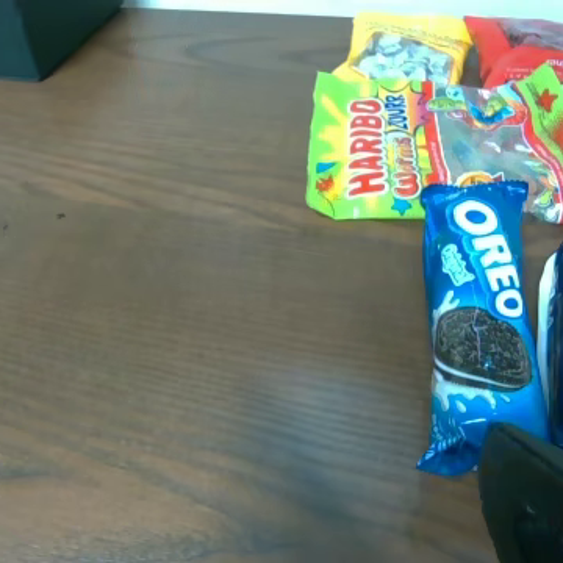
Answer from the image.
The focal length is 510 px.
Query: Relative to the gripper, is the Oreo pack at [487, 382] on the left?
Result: No
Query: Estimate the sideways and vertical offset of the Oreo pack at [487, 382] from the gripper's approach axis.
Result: 4.0 inches right and 1.8 inches down
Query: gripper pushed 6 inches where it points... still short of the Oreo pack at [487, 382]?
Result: No
